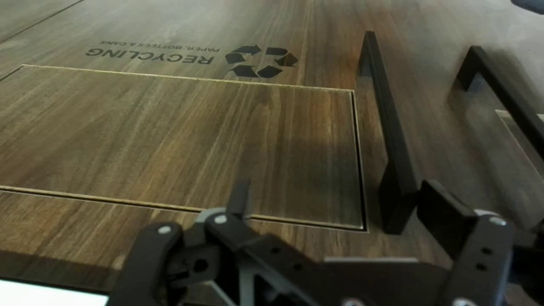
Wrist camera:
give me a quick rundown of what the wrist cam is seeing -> Close view of a wood-grain panel with a rectangular flap or cutout, with printed lettering and a symbol next to it. Two black bar handles stick out on the right. The black gripper is at the bottom of the frame, close to the panel.
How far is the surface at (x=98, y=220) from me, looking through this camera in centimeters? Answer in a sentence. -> From the lens, the surface at (x=98, y=220) is about 18.0 cm away.
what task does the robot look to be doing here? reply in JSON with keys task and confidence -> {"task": "reaching toward a wood-grain recycling panel, possibly to push the flap or pull a handle", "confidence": "low"}
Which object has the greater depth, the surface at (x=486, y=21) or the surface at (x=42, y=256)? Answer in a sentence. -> Of the pair the surface at (x=486, y=21) and the surface at (x=42, y=256), the one farther out is the surface at (x=486, y=21).
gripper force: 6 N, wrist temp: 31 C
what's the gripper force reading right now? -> The gripper force reads 6 N.
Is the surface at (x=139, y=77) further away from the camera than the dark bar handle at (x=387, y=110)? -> yep
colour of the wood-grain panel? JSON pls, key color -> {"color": "brown"}
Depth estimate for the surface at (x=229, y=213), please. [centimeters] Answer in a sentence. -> Along the camera's viewing axis, the surface at (x=229, y=213) is 12.1 cm out.
